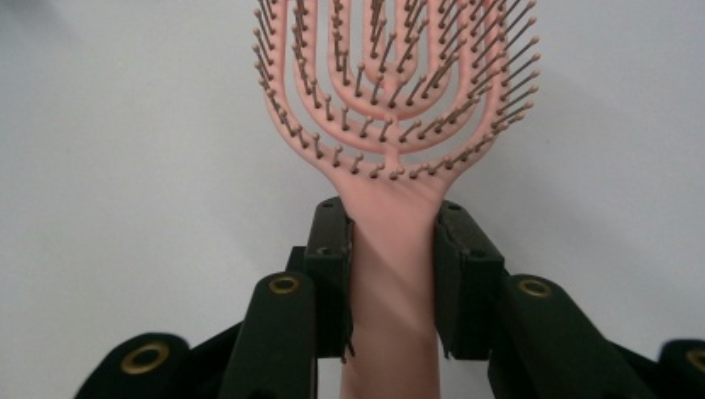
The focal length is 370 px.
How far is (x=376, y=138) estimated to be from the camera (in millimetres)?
79

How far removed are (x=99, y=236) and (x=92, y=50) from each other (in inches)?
5.29

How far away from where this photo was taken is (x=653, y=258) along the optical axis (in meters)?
0.154

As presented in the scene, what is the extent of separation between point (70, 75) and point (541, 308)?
11.05 inches

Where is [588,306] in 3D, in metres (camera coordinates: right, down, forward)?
(0.095, 0.043, 0.148)

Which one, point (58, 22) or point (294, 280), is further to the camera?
point (58, 22)

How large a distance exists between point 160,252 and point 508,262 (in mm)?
158

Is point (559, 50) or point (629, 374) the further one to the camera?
point (559, 50)

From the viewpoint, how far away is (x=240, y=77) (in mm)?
214

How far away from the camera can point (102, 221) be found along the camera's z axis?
0.182 m

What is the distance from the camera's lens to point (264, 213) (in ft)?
0.581

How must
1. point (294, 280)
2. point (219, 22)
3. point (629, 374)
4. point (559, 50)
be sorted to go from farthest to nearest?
point (219, 22) > point (559, 50) > point (294, 280) > point (629, 374)

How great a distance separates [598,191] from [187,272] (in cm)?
19.2

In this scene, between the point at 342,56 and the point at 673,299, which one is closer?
the point at 342,56

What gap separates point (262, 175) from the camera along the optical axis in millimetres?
186

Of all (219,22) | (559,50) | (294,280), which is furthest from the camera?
(219,22)

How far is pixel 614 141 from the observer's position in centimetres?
17.9

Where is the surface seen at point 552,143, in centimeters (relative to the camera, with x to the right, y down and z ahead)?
(9.9, -2.8, 18.1)

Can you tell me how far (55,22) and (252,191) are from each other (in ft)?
0.664

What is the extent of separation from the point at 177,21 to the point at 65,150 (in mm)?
107

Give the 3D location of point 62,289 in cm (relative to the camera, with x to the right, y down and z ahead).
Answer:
(-13.4, 4.2, 16.9)

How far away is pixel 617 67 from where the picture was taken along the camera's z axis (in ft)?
0.651

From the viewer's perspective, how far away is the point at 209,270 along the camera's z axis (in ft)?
0.549
